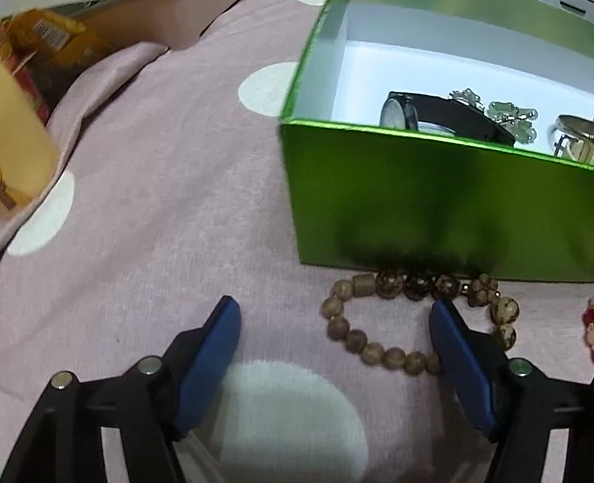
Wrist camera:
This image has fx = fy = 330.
Input: Work out how far the spot at (556,455) is from the spot at (83,325). [mm] Return JSON.
Output: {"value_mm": 212}
Input: Distance of the spot at (473,108) from the lens in mm? Return JSON.
Output: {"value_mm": 153}
Input: Measured from the camera, is the spot at (545,66) farther than the spot at (555,394)? Return JSON.
Output: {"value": true}
Input: What is the distance between the camera and the spot at (416,281) in mm? Return JSON.
Output: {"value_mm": 123}
Input: Guess how far the spot at (556,455) is from the lens. [mm] Return JSON.
Output: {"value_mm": 81}
Input: I'd like the distance from the camera to the spot at (83,325). [mm] Return JSON.
Output: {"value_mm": 127}
